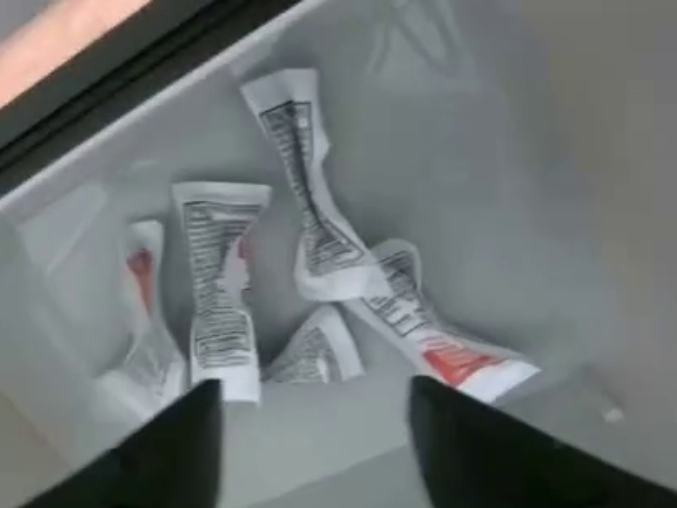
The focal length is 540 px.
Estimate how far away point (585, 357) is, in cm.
15.7
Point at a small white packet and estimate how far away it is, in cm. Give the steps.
Pixel: (336, 269)
Edge pixels: (272, 75), (347, 299)
Apparent size = √((347 − 272)² + (299 − 75)²) = 236 px
Actual size ≈ 6.1 cm
Distance from the camera = focal length × actual size / apparent size = 540 × 6.1 / 236 = 14.0 cm
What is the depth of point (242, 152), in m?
0.133
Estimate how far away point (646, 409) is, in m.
0.152
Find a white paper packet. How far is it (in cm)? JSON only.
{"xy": [318, 360], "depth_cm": 16.1}
